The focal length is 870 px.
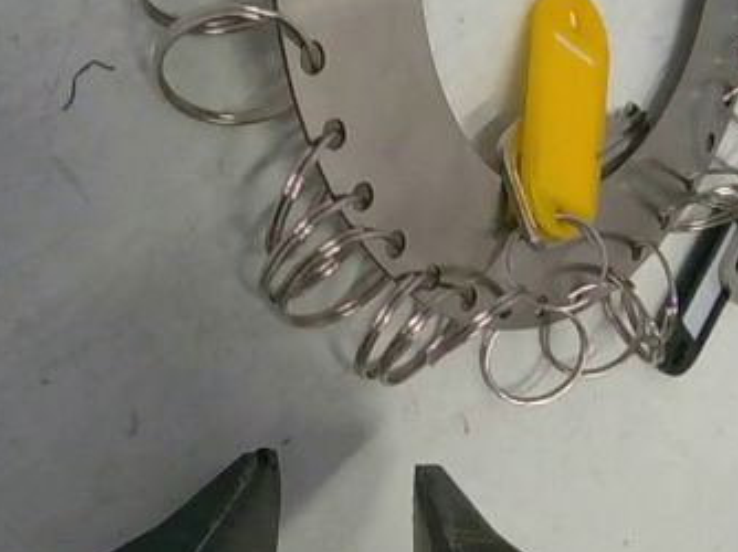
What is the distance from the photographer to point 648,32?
190 millimetres

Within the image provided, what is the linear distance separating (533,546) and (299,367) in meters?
0.084

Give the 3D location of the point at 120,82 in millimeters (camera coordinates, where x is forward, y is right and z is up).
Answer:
(126, -35, 27)

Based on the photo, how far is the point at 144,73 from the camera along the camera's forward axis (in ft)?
0.419

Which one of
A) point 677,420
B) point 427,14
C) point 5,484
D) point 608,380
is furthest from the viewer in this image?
point 677,420

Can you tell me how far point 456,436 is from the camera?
17.7 cm

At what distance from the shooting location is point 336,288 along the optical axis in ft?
0.499

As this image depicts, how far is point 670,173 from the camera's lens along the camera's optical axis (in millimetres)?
197

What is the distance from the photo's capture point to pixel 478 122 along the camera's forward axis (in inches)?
6.52

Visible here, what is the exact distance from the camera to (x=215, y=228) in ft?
0.452

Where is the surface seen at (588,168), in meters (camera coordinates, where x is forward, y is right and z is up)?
(0.169, 0.042, 0.020)

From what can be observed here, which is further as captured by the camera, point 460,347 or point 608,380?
point 608,380

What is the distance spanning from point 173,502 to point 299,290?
4.1cm

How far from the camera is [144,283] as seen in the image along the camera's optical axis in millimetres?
132

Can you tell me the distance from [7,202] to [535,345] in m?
0.111

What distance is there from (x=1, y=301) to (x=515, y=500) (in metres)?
0.120

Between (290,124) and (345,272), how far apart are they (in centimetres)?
2.7

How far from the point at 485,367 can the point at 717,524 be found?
11.9cm

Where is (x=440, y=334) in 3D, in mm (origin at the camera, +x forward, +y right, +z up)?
(167, 14, -11)

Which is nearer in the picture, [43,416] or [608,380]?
[43,416]

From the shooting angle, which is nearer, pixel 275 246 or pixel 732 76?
pixel 275 246

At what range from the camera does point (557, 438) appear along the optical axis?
0.197m

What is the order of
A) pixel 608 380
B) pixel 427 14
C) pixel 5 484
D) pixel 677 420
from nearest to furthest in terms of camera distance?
1. pixel 5 484
2. pixel 427 14
3. pixel 608 380
4. pixel 677 420
